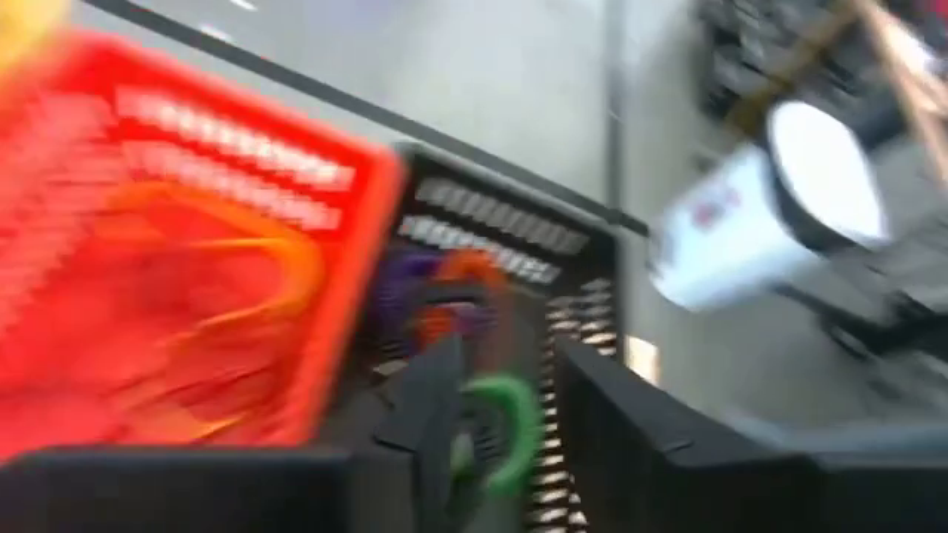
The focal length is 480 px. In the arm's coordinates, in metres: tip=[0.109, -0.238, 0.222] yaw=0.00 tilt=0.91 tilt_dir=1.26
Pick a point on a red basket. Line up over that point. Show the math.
Red basket: at (199, 209)
Where the gripper would land: (402, 427)
Offset right in the picture ≈ -0.094 m
Offset up in the picture ≈ 0.081 m
Picture right, in the arm's axes = (cos(yaw), sin(yaw)) = (cos(0.00), sin(0.00)) = (1.000, 0.000)
Picture up, in the arm's axes = (-sin(yaw), cos(yaw)) = (0.000, 1.000)
Move = offset right × picture right + offset up × picture up = -0.094 × (1.000, 0.000) + 0.081 × (0.000, 1.000) = (-0.094, 0.081) m
Target = tip + move = (0.109, -0.238) + (-0.094, 0.081) = (0.015, -0.157) m
Length of the move = √((-0.094)² + 0.081²) = 0.124 m
Lined up before moving (within 0.02 m)? 0.124 ≥ 0.02, so no
